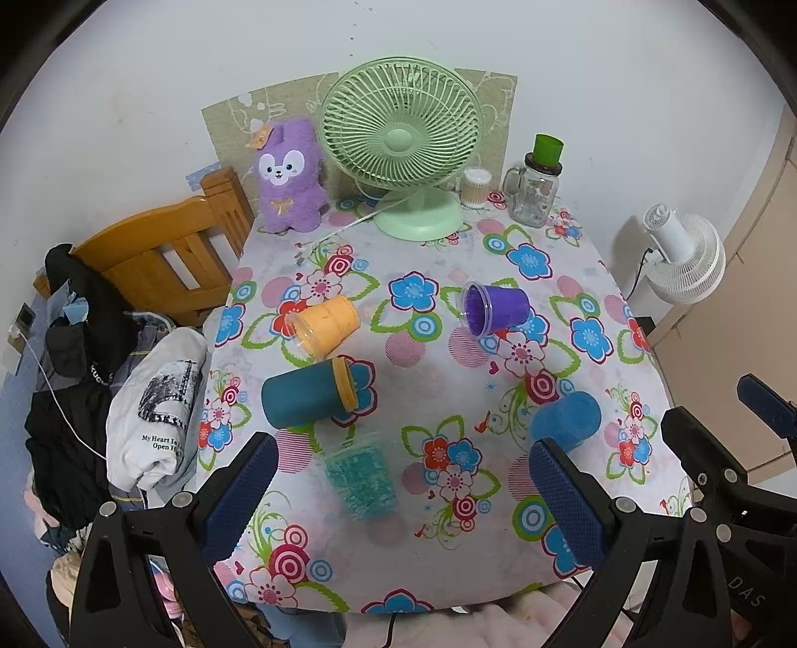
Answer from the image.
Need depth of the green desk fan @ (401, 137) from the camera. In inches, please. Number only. 12
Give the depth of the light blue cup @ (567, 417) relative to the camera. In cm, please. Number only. 28
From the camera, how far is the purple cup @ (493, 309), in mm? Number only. 364
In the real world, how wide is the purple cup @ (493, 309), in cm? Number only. 6
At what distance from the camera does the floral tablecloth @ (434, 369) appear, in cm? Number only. 40
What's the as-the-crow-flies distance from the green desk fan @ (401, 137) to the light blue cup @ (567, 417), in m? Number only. 0.38
